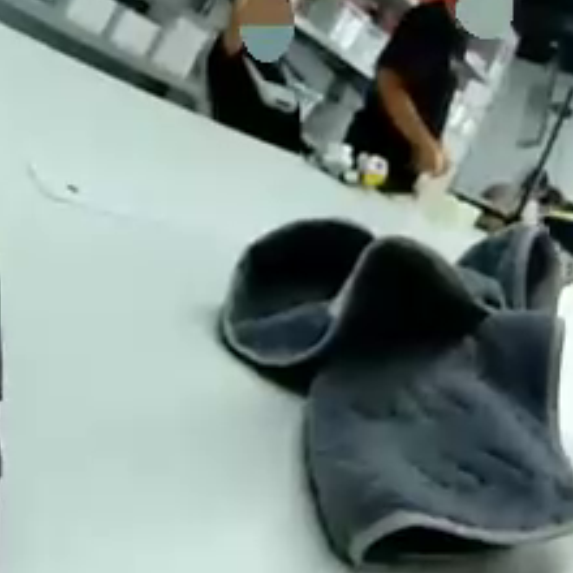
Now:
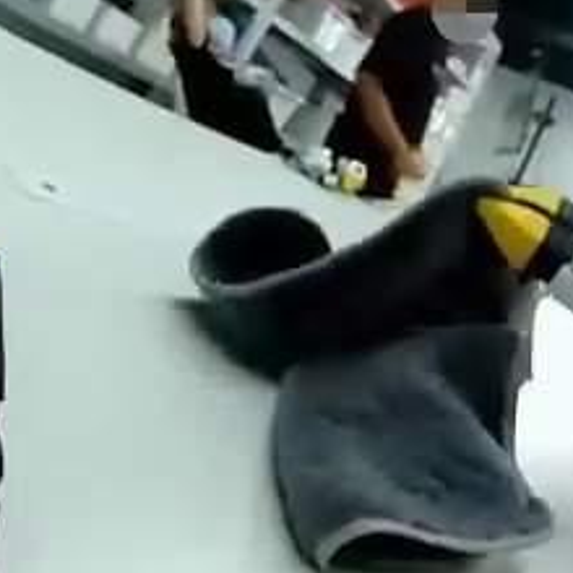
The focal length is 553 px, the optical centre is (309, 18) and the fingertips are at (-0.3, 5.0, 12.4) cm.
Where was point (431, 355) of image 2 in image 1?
[463, 352]
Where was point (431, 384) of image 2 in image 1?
[463, 380]
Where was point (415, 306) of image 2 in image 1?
[447, 305]
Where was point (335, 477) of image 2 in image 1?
[369, 473]
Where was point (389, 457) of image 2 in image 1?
[423, 452]
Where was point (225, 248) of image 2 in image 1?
[262, 254]
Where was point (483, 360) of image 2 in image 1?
[521, 357]
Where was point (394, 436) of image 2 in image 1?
[428, 432]
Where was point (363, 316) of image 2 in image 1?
[394, 315]
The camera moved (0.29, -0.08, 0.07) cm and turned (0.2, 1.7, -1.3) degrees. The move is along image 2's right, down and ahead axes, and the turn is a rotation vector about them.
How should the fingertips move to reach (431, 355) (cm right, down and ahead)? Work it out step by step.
In image 1: (463, 352)
Lens distortion: too large to triangulate
Estimated depth: about 25.9 cm
Right of the camera: about 6.7 cm
Down from the camera: about 18.6 cm
Offset = (right, down, depth) - fingertips = (6.7, 18.6, 25.9) - (-0.3, 5.0, 12.4) = (7.0, 13.6, 13.5) cm
Would the fingertips close on that exact spot? no
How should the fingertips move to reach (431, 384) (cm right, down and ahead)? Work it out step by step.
In image 1: (463, 380)
Lens distortion: too large to triangulate
Estimated depth: about 23.5 cm
Right of the camera: about 6.3 cm
Down from the camera: about 18.9 cm
Offset = (right, down, depth) - fingertips = (6.3, 18.9, 23.5) - (-0.3, 5.0, 12.4) = (6.6, 13.9, 11.1) cm
Would the fingertips close on that exact spot? no
